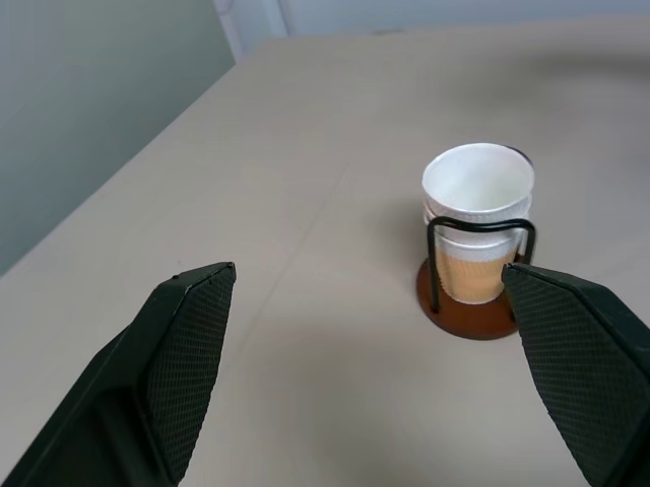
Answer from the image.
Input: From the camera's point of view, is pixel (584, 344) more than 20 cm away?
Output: no
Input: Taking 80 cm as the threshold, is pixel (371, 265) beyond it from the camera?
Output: no
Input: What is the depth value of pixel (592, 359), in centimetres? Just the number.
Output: 6.9
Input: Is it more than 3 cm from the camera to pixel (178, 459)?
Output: yes
